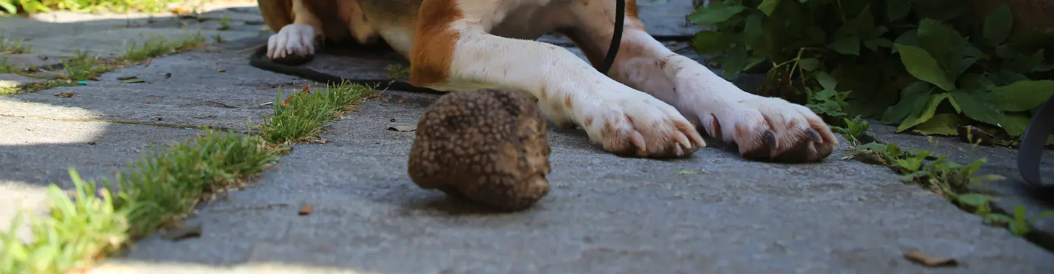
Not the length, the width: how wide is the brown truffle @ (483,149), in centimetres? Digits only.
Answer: 6.7
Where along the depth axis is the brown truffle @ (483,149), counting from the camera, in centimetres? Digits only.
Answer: 45.6
